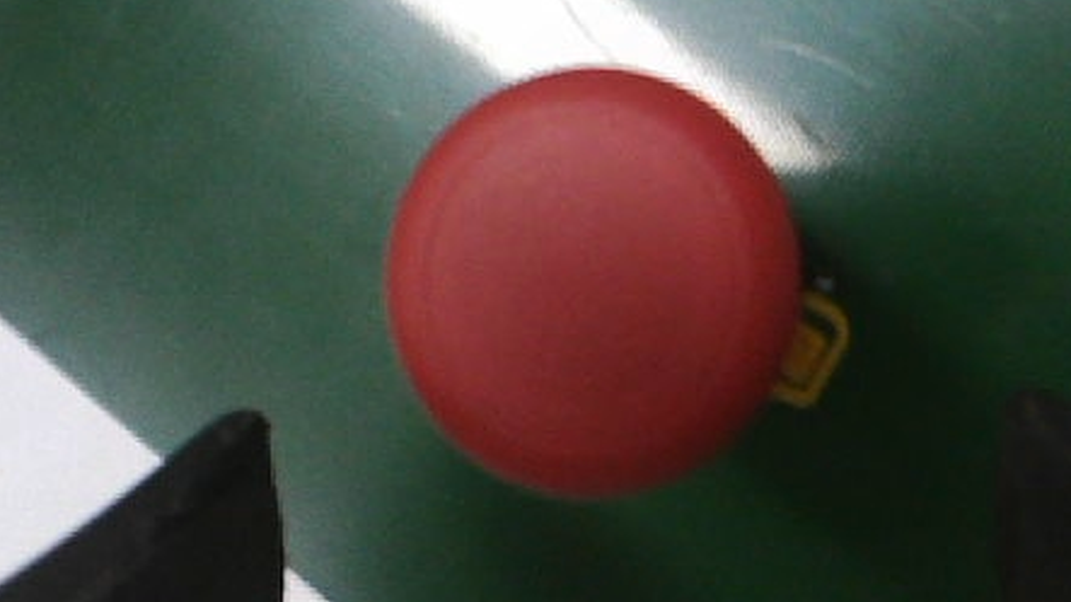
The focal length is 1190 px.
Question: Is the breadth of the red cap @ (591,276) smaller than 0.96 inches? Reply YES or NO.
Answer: NO

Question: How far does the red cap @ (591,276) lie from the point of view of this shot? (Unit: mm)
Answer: 111 millimeters

